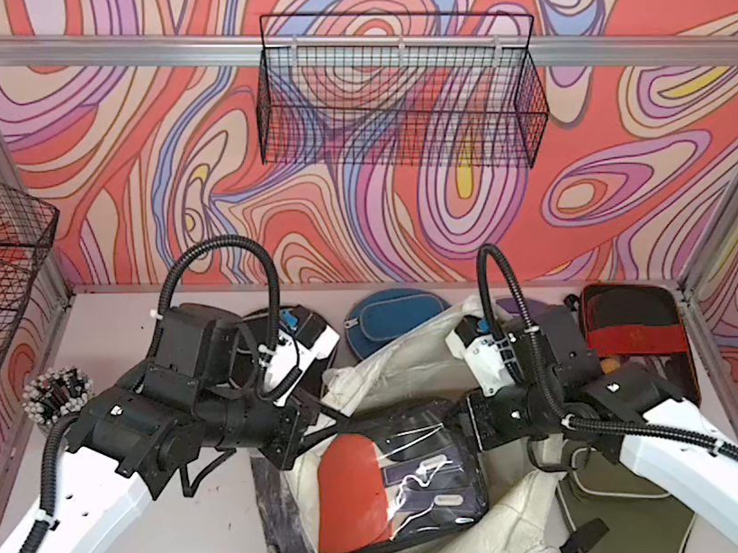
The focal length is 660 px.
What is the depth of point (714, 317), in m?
1.211
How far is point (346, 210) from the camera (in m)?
1.144
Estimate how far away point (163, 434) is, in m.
0.496
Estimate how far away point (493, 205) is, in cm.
113.3
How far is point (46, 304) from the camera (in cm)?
121.9
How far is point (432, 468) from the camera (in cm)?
79.5
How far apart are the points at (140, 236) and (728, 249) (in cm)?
104.0
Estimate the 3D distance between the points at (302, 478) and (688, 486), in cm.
35.6
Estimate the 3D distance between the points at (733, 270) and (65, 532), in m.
1.137
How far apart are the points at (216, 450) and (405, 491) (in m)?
0.292
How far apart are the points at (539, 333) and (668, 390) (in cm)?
12.0
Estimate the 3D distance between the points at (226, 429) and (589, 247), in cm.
87.3
